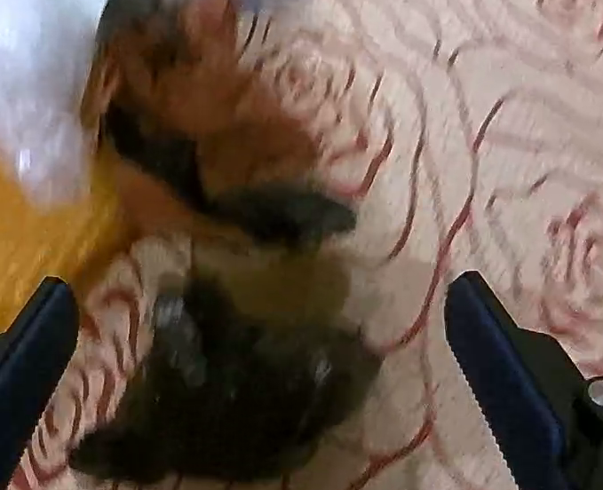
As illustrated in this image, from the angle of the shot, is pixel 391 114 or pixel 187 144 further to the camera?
pixel 391 114

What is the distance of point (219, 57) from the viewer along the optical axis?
13.5 centimetres

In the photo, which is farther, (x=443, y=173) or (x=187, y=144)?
(x=443, y=173)

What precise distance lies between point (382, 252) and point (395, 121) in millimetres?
53

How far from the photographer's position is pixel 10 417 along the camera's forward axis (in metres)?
0.079

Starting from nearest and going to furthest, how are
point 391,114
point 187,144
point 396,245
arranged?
point 187,144 → point 396,245 → point 391,114

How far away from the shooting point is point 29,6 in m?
0.147

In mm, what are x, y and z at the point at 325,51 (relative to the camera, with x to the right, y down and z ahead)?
(10, -78, 213)

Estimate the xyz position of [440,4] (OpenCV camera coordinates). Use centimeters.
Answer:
(6.4, -10.4, 22.2)

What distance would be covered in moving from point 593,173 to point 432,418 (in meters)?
0.104

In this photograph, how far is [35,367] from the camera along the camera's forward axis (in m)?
0.091

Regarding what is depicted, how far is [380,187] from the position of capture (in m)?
0.181

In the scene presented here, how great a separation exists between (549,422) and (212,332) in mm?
67

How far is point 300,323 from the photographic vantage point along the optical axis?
6.37 inches

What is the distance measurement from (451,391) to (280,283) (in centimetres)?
6.1

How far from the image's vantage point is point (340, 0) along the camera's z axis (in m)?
0.227

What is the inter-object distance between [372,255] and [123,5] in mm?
104

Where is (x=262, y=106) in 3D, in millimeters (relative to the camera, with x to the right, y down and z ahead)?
(-11, -41, 157)

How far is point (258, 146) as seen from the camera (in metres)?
0.159

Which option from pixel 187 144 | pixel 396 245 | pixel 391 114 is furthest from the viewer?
pixel 391 114

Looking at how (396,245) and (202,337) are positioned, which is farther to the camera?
(396,245)

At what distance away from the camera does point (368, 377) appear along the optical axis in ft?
0.500

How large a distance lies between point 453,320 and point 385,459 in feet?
0.158
